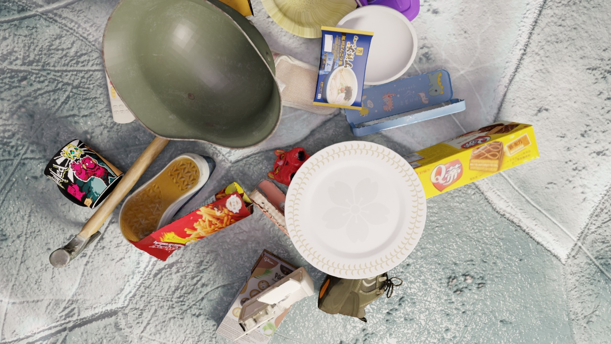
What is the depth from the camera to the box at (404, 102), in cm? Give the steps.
Opposite edges: (345, 117), (453, 90)
Physical size parallel to the image plane ≈ 20.0 cm
Size in the image = √((453 − 345)² + (117 − 90)²) = 111 px
Focal length ≈ 440 px
Depth = focal length × physical size ÷ size in the image = 440 × 20.0 ÷ 111 = 79.3 cm
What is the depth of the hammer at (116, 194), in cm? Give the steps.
Opposite edges: (168, 139), (55, 267)
Physical size parallel to the image plane ≈ 30.3 cm
Size in the image = √((168 − 55)² + (267 − 139)²) = 171 px
Depth = focal length × physical size ÷ size in the image = 440 × 30.3 ÷ 171 = 78.0 cm
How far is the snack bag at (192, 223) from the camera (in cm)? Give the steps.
Opposite edges: (147, 252), (247, 195)
Physical size parallel to the image plane ≈ 20.8 cm
Size in the image = √((247 − 147)² + (252 − 195)²) = 115 px
Depth = focal length × physical size ÷ size in the image = 440 × 20.8 ÷ 115 = 79.6 cm
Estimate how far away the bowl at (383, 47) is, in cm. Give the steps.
Opposite edges: (362, 6), (397, 78)
Physical size parallel to the image plane ≈ 13.9 cm
Size in the image = √((397 − 362)² + (78 − 6)²) = 80 px
Depth = focal length × physical size ÷ size in the image = 440 × 13.9 ÷ 80 = 76.5 cm
